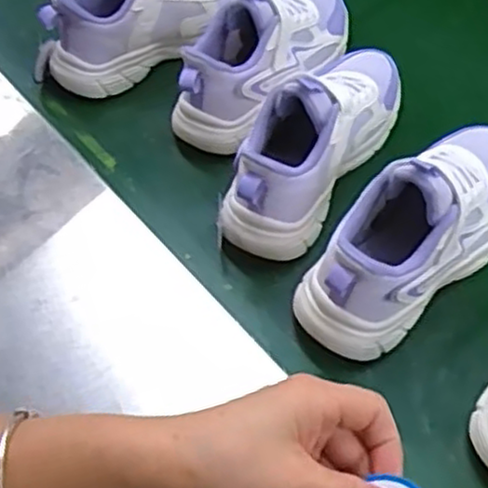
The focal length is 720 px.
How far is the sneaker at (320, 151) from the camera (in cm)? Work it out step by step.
Edges: (376, 50), (235, 248)
True size across the line of sight ≈ 20.8 cm
Apparent size = √((376 - 235)² + (248 - 50)²) = 243 px
Distance from the camera = focal length · true size / apparent size = 720 · 20.8 / 243 = 61.6 cm
